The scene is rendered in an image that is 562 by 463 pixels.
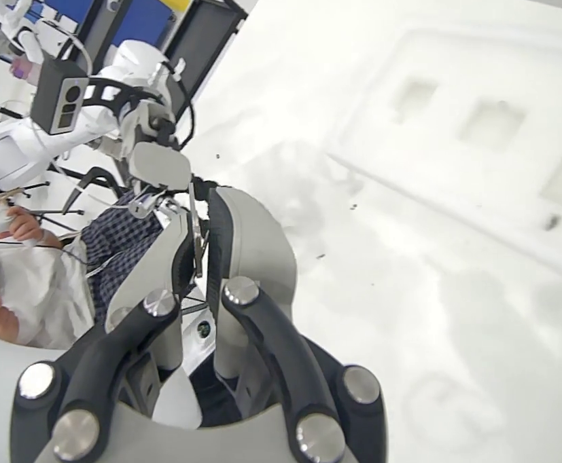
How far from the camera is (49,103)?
0.257 metres

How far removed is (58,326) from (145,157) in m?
0.782

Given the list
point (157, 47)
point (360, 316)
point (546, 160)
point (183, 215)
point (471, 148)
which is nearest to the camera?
point (183, 215)

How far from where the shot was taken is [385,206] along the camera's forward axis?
455 millimetres

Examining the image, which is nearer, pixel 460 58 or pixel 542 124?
pixel 542 124

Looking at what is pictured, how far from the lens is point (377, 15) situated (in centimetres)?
49.2

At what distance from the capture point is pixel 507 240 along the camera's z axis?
1.161 feet

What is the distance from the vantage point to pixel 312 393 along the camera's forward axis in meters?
0.068

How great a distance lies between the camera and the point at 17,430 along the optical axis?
0.054 metres

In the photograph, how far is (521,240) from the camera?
346 millimetres

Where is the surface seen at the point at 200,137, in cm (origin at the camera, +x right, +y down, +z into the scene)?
(-18.0, -21.1, 69.2)

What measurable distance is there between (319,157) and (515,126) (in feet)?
0.787

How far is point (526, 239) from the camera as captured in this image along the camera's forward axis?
0.345m

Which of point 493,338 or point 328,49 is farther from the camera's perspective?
point 328,49

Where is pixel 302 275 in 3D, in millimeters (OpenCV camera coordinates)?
(28, 65, 501)

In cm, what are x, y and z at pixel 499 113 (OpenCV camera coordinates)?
(23.3, -12.8, 37.8)

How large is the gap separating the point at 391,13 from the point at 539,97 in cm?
24.1

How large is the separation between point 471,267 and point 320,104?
31.5cm

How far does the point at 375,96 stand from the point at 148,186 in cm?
33.9

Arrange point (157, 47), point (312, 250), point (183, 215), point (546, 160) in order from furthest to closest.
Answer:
point (157, 47) > point (312, 250) > point (546, 160) > point (183, 215)

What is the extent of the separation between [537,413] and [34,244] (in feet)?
3.523

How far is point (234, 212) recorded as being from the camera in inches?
4.13
